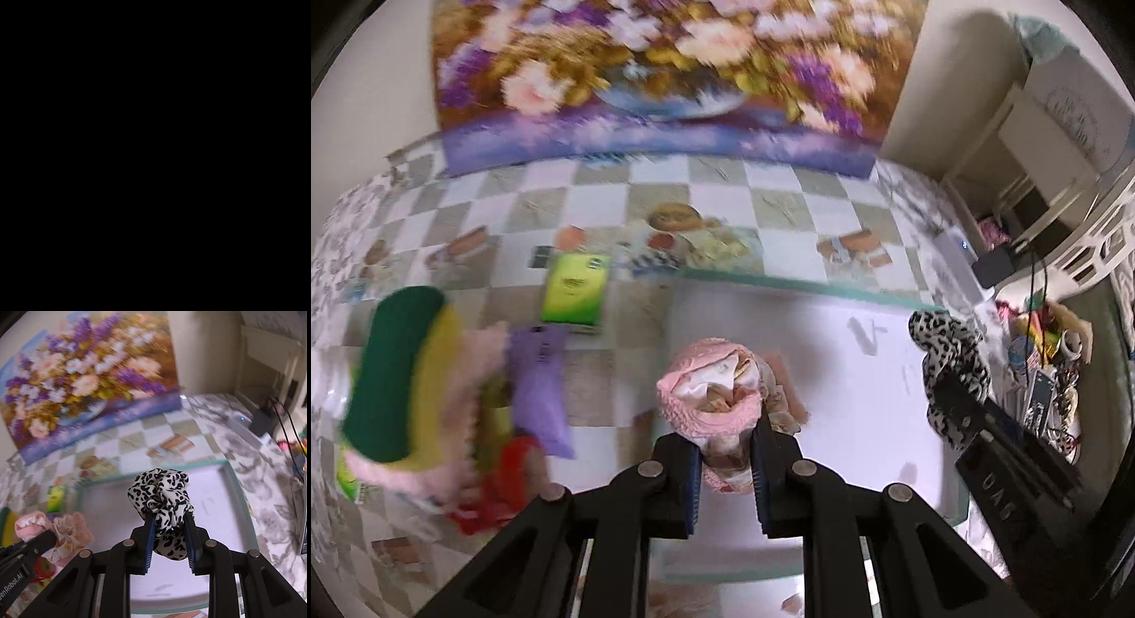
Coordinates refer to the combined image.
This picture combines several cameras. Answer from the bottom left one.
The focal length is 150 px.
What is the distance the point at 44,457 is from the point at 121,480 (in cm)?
35.6

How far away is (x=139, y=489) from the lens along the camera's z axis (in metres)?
0.126

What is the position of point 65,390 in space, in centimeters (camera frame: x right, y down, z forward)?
(-24.3, -20.6, 30.7)

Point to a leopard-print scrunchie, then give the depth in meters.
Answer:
(163, 495), 0.111 meters

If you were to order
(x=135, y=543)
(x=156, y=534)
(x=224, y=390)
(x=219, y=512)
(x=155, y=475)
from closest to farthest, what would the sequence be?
1. (x=135, y=543)
2. (x=156, y=534)
3. (x=155, y=475)
4. (x=219, y=512)
5. (x=224, y=390)

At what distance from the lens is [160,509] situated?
10.7 centimetres

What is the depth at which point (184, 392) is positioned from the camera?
440 millimetres

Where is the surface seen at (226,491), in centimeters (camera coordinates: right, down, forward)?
(13.2, 4.8, 23.5)

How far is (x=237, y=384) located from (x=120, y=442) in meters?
0.479

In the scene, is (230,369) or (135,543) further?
(230,369)

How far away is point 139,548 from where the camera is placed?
72 mm

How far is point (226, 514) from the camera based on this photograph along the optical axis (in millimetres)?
212

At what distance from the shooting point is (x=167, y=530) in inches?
4.02

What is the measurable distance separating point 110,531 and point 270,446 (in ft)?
1.337

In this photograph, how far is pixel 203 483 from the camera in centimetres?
25.2

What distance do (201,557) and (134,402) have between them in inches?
14.99

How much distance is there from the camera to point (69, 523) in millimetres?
144

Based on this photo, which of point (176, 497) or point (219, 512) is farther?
point (219, 512)
